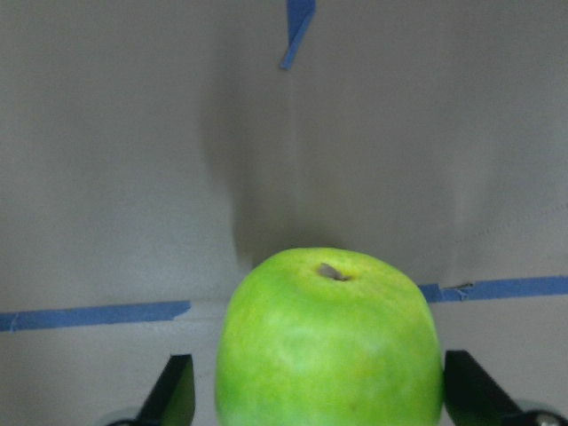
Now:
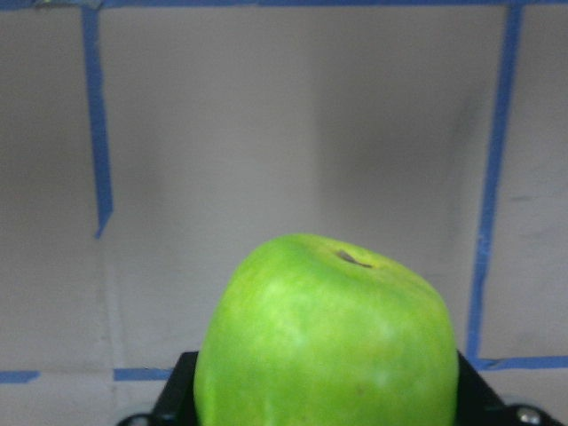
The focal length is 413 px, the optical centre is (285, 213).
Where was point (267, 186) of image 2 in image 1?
out of view
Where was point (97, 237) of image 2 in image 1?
[284, 66]
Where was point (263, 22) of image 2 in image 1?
out of view
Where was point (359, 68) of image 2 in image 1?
out of view
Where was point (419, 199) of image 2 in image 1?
out of view
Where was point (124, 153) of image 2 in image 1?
out of view
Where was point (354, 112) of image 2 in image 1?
out of view
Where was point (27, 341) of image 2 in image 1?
[165, 255]
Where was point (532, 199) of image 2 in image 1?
out of view
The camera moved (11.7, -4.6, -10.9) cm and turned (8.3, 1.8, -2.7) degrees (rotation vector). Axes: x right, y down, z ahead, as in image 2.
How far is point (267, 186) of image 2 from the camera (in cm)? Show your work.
In image 1: out of view, so can't triangulate
Depth ≈ 25.8 cm
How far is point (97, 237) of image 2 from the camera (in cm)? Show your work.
In image 1: (284, 66)
Lens distortion: small
Without the rotation = (284, 66) rotated by (-8.3, -1.8, 2.7) degrees = (277, 130)
Parallax in x = 277 - 97 = 180 px
Pixels from centre = 277 - 285 = -8 px
Depth = (focal length × move right - pixels from centre × move ahead) / parallax = (413 × 11.7 - (-8) × (-10.9)) / 180 = (4832.1 - 87.2) / 180 = 4744.9 / 180 = 26.4 cm
